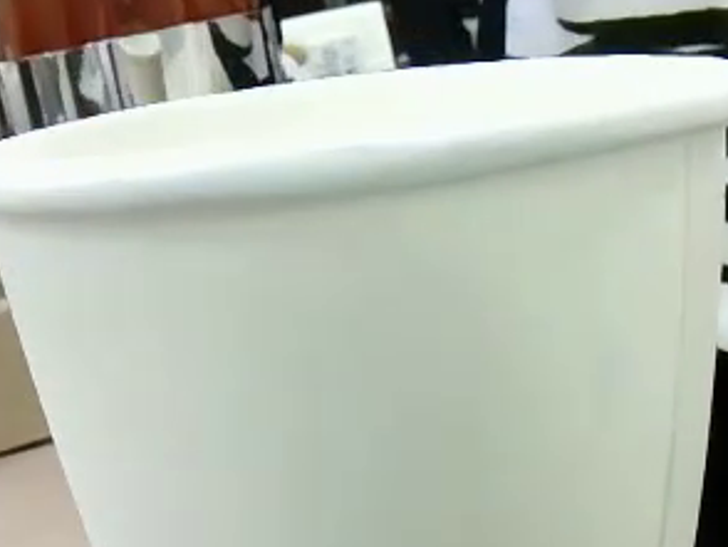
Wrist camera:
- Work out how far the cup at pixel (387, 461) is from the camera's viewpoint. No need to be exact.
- 0.07m.
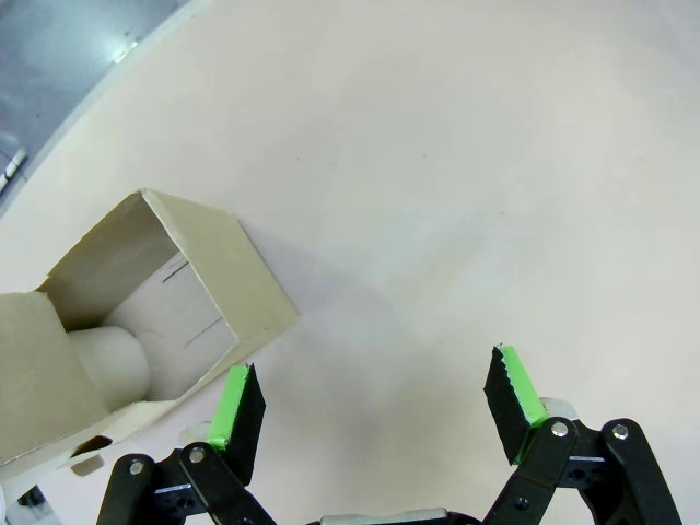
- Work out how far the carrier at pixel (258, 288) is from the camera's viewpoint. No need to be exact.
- 0.22m.
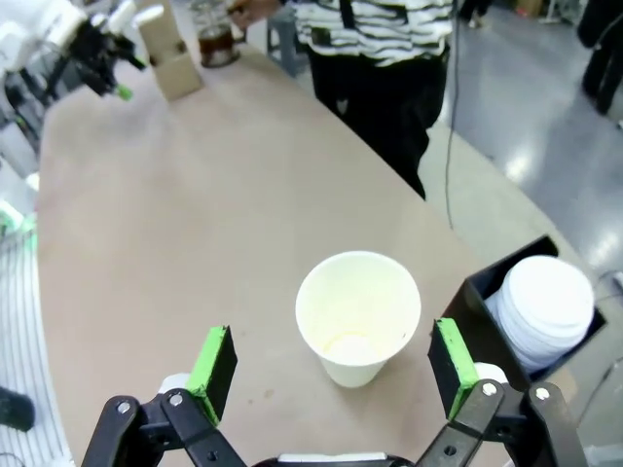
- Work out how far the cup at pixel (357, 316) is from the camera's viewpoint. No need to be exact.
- 0.35m.
